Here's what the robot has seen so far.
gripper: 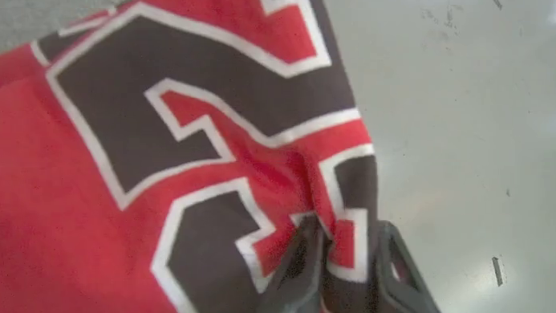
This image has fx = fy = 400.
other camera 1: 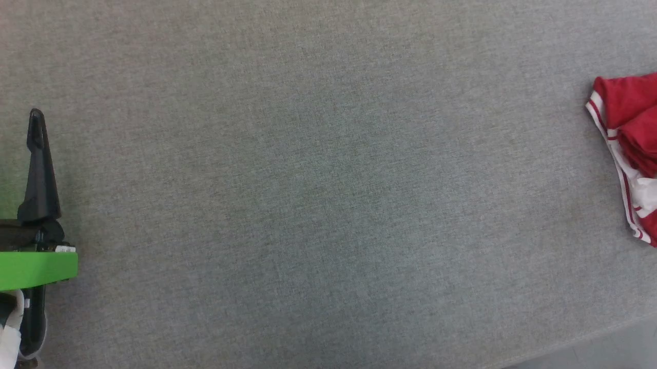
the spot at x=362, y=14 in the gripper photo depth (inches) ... 25
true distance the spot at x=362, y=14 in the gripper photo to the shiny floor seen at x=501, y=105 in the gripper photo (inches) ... 13
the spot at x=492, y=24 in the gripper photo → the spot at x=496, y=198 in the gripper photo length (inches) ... 13
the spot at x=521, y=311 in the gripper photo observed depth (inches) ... 28
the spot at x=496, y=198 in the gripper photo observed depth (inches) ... 27
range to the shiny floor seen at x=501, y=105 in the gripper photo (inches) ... 28
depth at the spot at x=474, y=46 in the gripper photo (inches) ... 28
